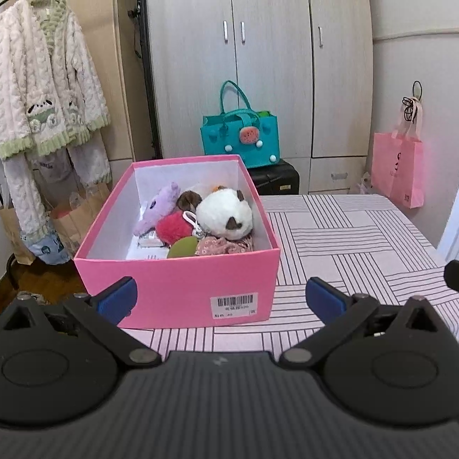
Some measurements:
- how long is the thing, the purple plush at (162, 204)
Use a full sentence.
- In the real world, the longest dimension of the purple plush at (162, 204) is about 10.5 cm.
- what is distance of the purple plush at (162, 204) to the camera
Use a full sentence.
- Along the camera's viewing axis, the purple plush at (162, 204) is 40.7 cm out.
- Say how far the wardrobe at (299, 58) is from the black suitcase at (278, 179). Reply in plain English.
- Straight-line distance, the wardrobe at (299, 58) to the black suitcase at (278, 179): 56.9 cm.
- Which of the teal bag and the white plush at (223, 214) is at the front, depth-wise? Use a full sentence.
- Of the white plush at (223, 214) and the teal bag, the one nearer the lens is the white plush.
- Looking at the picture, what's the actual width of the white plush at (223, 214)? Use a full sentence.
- The estimated width of the white plush at (223, 214) is 7.3 cm.
